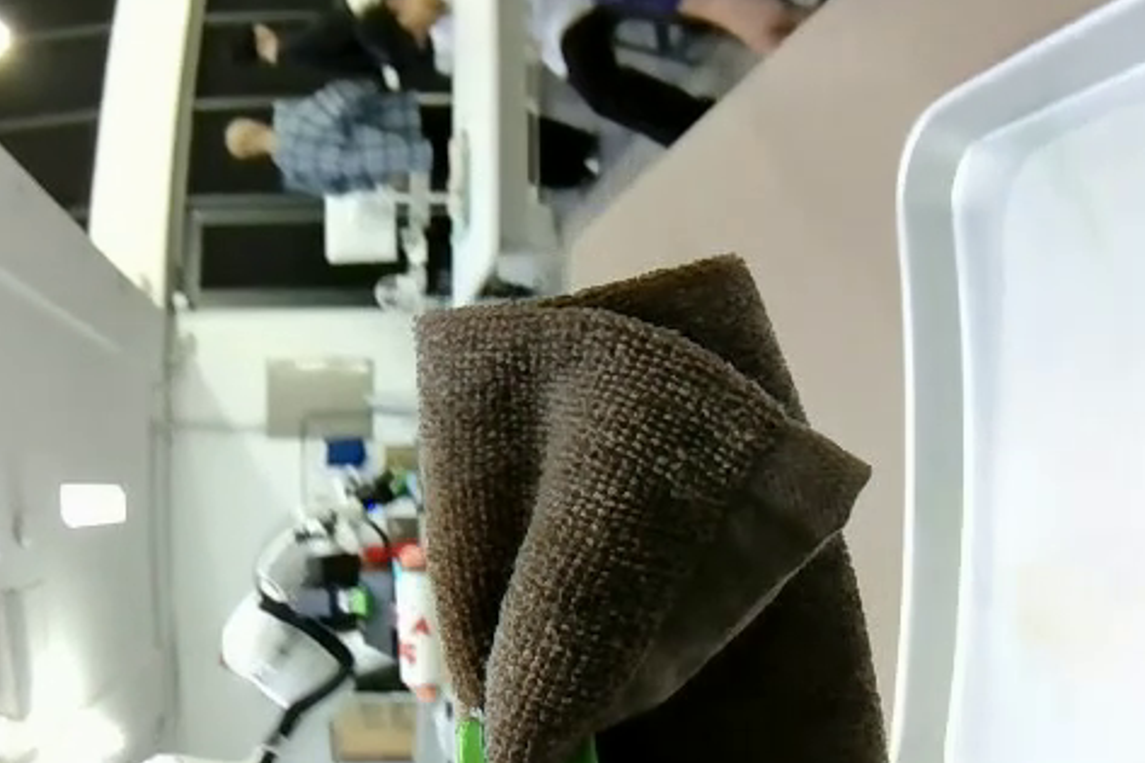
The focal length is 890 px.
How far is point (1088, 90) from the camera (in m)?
0.276
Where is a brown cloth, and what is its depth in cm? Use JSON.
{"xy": [642, 500], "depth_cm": 11.6}
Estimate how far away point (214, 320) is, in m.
5.623
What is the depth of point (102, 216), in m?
4.985
